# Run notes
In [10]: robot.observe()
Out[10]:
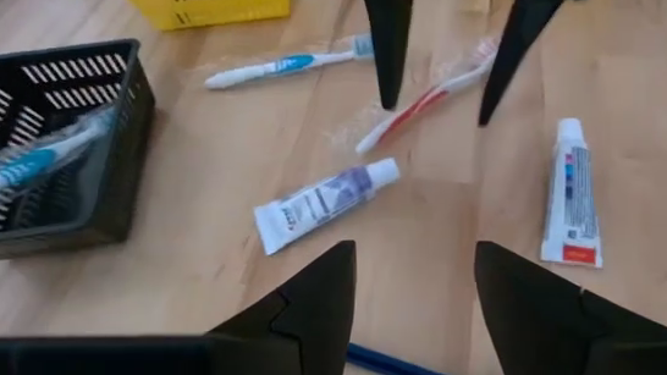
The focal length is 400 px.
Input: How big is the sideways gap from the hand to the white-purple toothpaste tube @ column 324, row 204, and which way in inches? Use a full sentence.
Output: The sideways correction needed to align the end effector with the white-purple toothpaste tube @ column 324, row 204 is 1.9 inches to the left.
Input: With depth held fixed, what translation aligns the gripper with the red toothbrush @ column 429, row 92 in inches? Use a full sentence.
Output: The sideways and vertical offset from the gripper's axis to the red toothbrush @ column 429, row 92 is 1.0 inches to the right and 1.0 inches up.
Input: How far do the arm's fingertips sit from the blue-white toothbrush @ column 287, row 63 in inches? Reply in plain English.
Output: Straight-line range from the fingertips to the blue-white toothbrush @ column 287, row 63: 10.5 inches.
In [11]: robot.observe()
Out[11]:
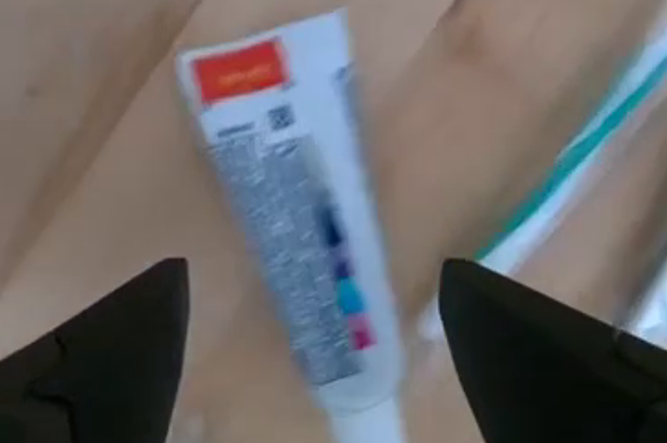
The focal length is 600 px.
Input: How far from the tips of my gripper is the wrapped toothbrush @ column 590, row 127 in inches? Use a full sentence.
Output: Measured at the fingertips, my distance to the wrapped toothbrush @ column 590, row 127 is 3.3 inches.
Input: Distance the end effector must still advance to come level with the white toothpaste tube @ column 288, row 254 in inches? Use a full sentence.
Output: The fingertips would come level with the white toothpaste tube @ column 288, row 254 after a forward move of 0.6 inches.
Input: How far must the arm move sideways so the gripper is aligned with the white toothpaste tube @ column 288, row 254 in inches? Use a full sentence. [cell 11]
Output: Lining my fingers up with the white toothpaste tube @ column 288, row 254 takes a sideways move of 0.2 inches to the left.
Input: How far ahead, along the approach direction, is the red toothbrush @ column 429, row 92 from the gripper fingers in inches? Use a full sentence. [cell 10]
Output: Along where the gripper points, the separation between its tips and the red toothbrush @ column 429, row 92 is 8.5 inches.
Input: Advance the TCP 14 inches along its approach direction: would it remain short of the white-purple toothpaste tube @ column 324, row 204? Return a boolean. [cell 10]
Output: false
